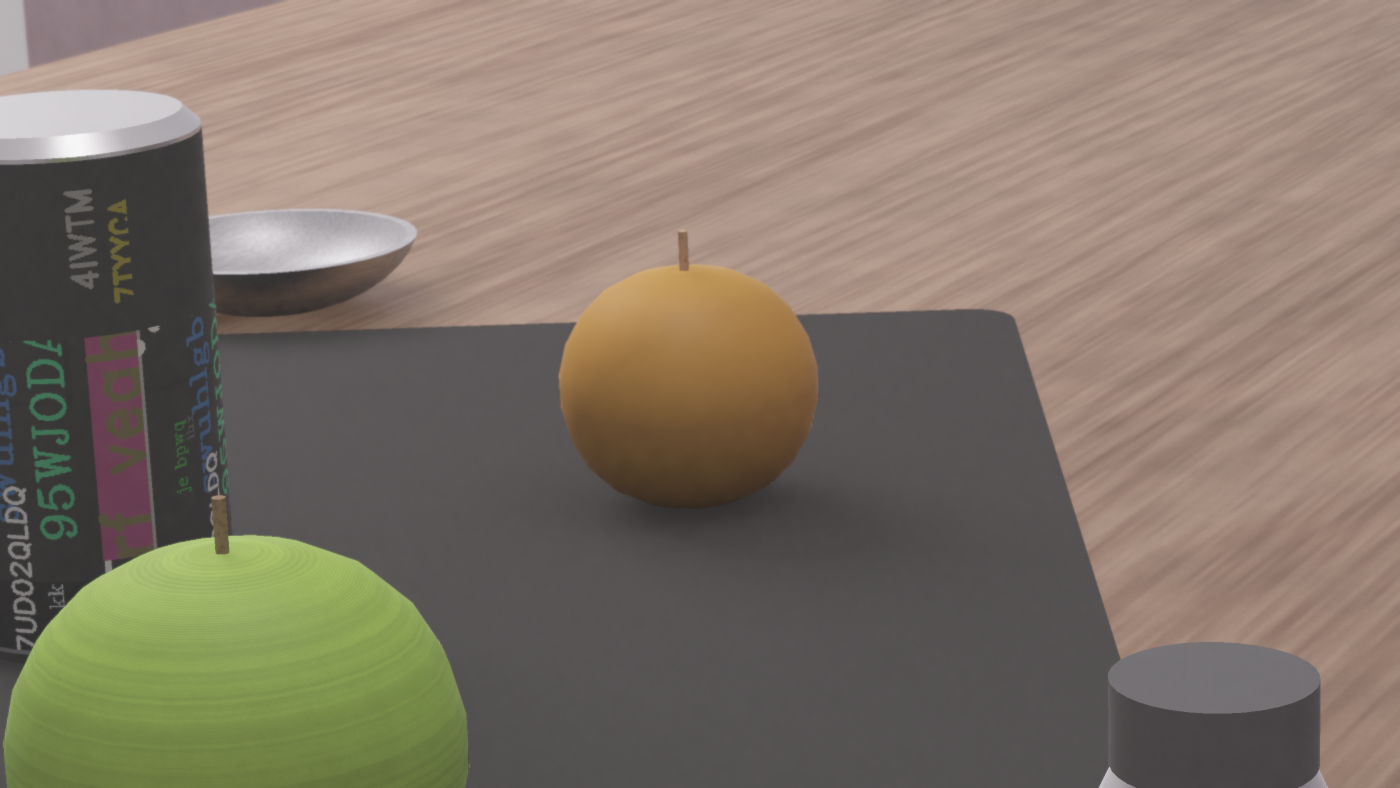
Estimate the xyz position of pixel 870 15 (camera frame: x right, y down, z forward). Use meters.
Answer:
(0.079, -0.176, 1.654)

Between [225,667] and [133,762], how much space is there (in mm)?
22

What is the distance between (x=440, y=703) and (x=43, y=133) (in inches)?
8.38

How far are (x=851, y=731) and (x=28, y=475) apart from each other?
19.4 cm

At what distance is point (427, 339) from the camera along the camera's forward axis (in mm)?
1088

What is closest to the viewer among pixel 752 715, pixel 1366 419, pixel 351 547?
pixel 752 715

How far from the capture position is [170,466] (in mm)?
801

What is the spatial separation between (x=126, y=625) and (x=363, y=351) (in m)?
0.467

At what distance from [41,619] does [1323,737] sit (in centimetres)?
28.6

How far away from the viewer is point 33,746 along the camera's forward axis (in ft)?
2.018

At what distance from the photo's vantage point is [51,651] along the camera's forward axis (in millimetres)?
621

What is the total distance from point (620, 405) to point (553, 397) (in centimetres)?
14.1

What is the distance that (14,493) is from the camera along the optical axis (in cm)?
79.4

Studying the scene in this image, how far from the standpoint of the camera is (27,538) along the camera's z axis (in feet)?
2.611

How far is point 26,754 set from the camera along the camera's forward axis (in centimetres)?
61.7

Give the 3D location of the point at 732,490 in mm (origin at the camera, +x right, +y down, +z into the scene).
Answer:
(8, 24, 891)

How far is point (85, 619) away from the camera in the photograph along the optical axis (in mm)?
620

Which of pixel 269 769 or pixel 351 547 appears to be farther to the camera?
pixel 351 547

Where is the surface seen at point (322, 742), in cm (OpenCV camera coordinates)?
(-6.4, 5.9, 60.4)

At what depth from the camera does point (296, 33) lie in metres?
1.666

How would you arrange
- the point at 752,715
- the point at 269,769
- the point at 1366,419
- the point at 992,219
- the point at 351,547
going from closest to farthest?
the point at 269,769
the point at 752,715
the point at 351,547
the point at 1366,419
the point at 992,219

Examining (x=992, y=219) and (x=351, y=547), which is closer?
(x=351, y=547)

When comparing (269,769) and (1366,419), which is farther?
(1366,419)
